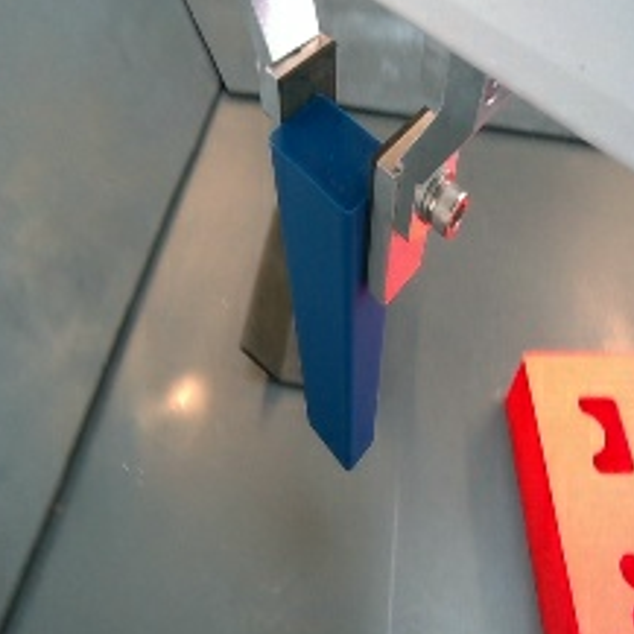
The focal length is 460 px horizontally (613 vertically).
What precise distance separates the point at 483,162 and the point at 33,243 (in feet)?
1.442

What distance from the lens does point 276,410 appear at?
1.215 feet

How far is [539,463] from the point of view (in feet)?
0.982

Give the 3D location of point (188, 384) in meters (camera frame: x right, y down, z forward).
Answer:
(-0.108, 0.042, 0.385)

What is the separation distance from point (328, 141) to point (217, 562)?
0.262 meters

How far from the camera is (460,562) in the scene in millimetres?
311

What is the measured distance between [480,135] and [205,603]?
45.0 centimetres

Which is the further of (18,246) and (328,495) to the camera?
(18,246)

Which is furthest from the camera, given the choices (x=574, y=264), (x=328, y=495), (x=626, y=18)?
(x=574, y=264)

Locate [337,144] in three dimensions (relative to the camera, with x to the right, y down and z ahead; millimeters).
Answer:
(6, -36, 128)

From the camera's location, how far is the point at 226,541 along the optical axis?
32.4 cm

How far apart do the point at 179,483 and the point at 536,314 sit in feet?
1.048

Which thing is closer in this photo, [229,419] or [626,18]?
[626,18]

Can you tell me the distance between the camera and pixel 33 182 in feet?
1.246

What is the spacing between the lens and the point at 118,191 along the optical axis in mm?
435

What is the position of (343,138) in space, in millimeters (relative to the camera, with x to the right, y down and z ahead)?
(7, -38, 129)

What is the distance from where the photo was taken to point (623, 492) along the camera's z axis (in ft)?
0.910

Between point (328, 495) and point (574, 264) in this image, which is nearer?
point (328, 495)

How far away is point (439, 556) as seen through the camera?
313 mm

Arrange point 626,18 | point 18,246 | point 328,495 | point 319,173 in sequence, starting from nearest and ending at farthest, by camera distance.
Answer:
point 626,18, point 319,173, point 328,495, point 18,246

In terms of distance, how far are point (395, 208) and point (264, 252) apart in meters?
0.292

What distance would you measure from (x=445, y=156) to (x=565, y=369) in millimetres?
267

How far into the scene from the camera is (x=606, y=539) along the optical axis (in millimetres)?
265
